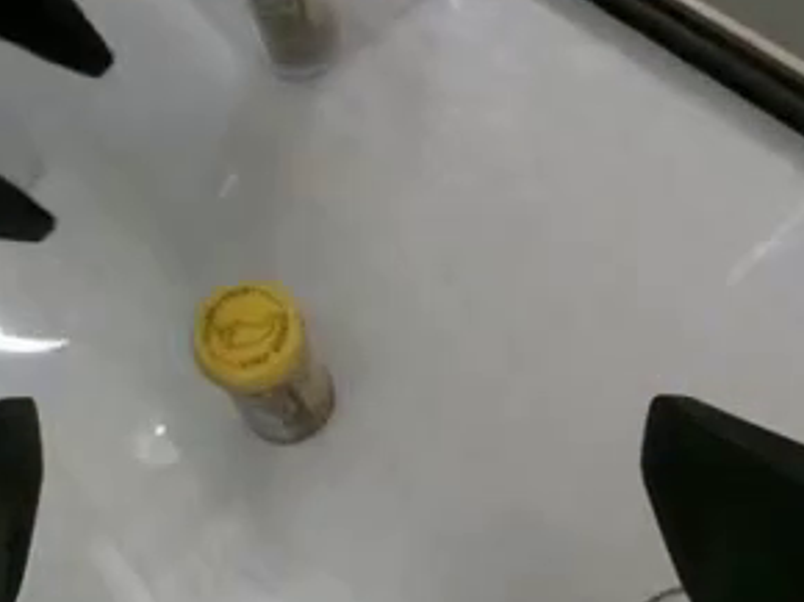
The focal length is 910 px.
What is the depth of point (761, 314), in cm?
46.0
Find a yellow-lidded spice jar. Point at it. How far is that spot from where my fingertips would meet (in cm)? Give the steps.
Where the fingertips would meet: pixel (364, 449), depth ≈ 10.9 cm
Yellow-lidded spice jar: pixel (256, 353), depth ≈ 38.4 cm
Ahead = object depth − fingertip depth = 38.4 − 10.9 = 27.5 cm
Right of the fingertips ≈ -1.9 cm
Down from the fingertips ≈ 0.6 cm
Distance = √(ahead² + right² + down²) = √(27.5² + (-1.9)² + 0.6²) = 27.6 cm
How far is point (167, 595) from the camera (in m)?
0.463
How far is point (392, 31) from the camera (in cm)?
57.2
